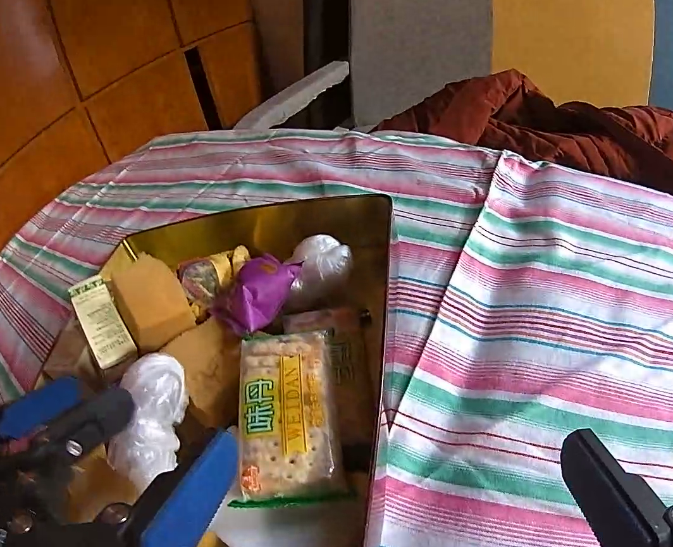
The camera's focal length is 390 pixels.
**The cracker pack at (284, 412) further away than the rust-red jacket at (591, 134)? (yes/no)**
no

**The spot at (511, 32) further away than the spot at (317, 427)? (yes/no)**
yes

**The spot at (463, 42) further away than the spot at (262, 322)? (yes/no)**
yes

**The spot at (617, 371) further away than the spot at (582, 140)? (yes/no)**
no

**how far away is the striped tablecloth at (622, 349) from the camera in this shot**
around 20.0 centimeters

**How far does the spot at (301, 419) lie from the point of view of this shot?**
around 17.7 centimeters

